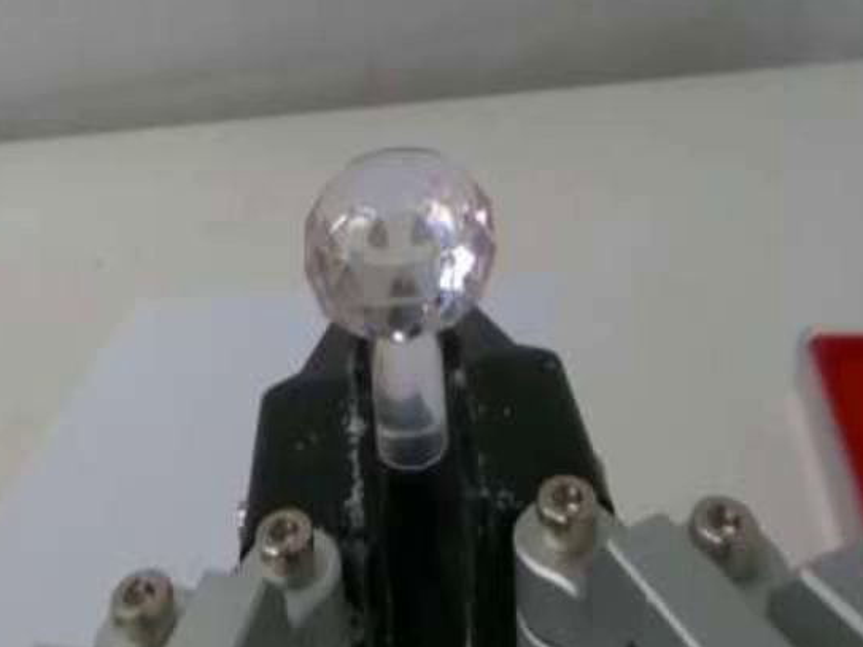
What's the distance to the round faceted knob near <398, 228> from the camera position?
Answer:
10.7 cm
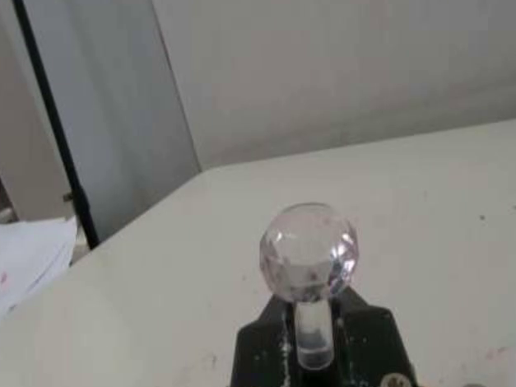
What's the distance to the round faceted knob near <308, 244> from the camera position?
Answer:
10.6 cm
